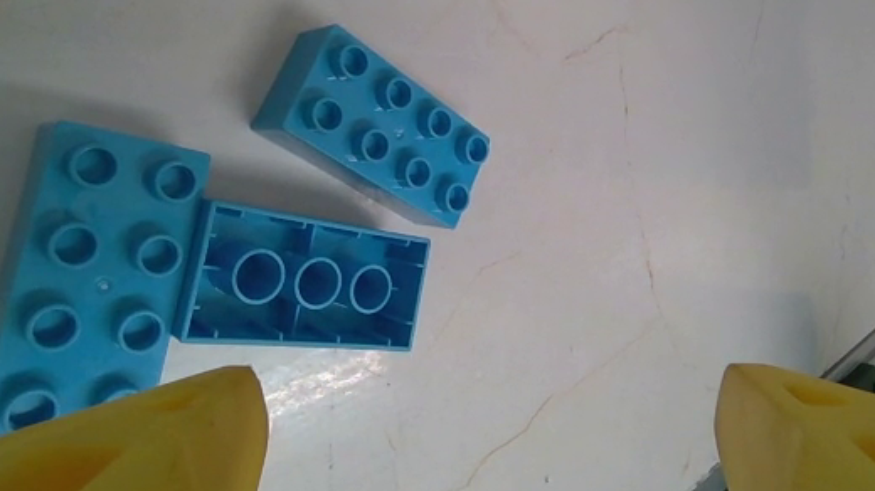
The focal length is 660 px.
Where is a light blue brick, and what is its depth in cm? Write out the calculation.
Location: (273, 279)
Opposite edges: (292, 343), (313, 219)
Apparent size = √((313 − 292)² + (343 − 219)²) = 126 px
Physical size ≈ 3.2 cm
Distance = focal length × physical size / apparent size = 660 × 3.2 / 126 = 16.8 cm
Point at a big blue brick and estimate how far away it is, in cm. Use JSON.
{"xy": [98, 248], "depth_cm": 13.1}
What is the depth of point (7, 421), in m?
0.122
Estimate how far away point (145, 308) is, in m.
0.137
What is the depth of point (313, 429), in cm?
18.9
